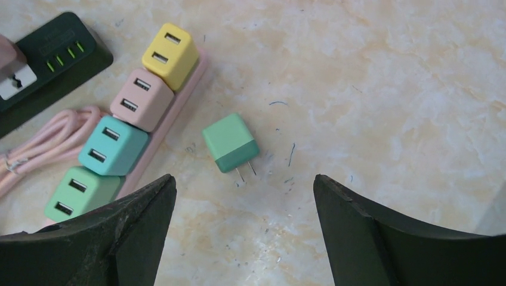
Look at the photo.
<question>How much is the width of the plug at column 139, row 105? Report lengths in mm. Digits only.</question>
<answer>36</answer>
<question>So how far is the black power strip at column 64, row 49 from the plug at column 139, row 105? Report lengths in mm. Digits only.</question>
<answer>118</answer>
<question>Quick one: depth of the black power strip? Report lengths in mm. Digits only.</question>
<answer>233</answer>
